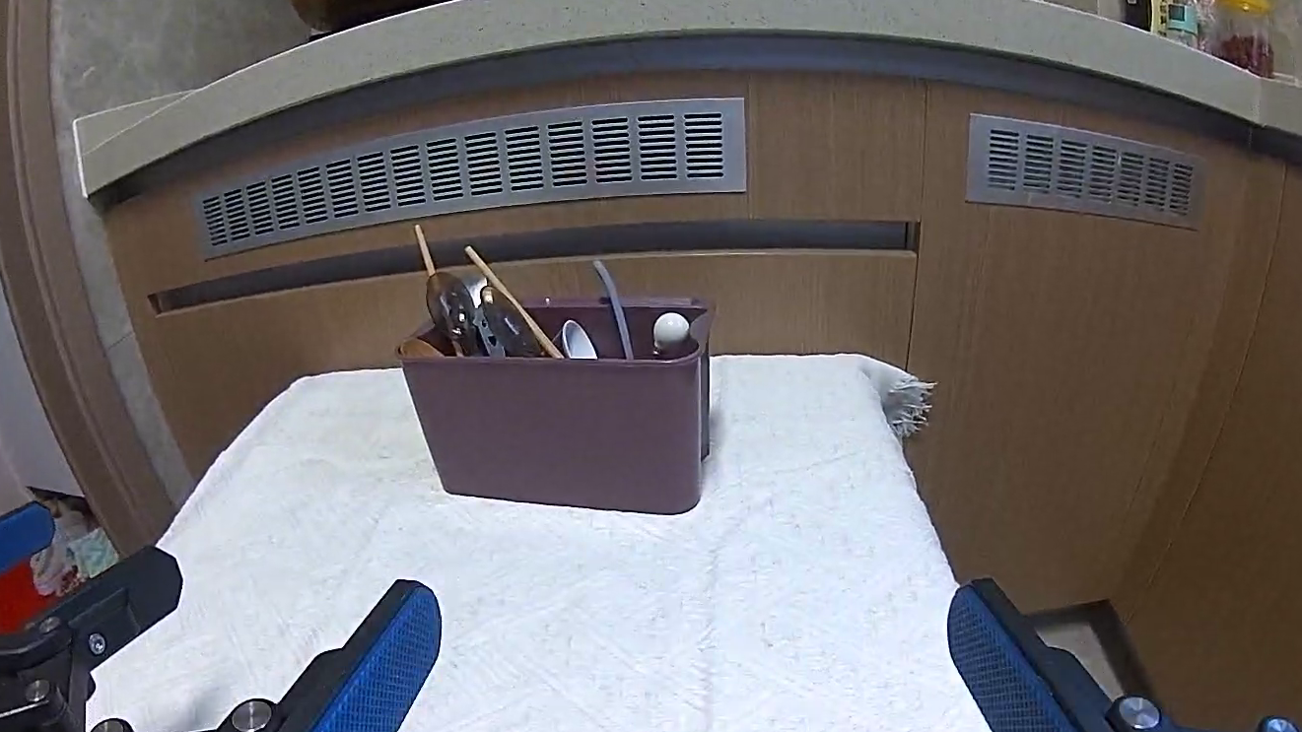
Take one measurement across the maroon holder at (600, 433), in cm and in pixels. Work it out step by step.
Actual span: about 13.1 cm
Edges: (550, 503), (557, 298)
Apparent span = sqrt((557 - 550)^2 + (503 - 298)^2) = 205 px
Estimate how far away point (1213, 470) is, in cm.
51.9
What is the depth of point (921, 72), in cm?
41.6
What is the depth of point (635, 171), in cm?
46.9
